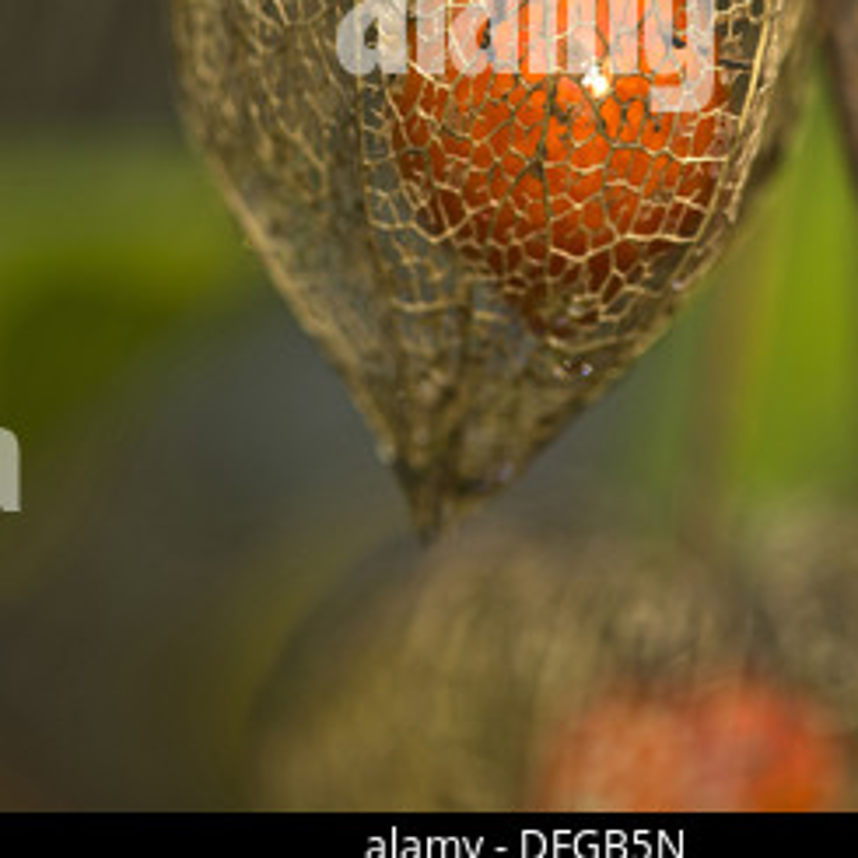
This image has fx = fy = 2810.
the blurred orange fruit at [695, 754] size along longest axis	1.9 centimetres
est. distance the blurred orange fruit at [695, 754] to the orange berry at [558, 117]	6.5 centimetres
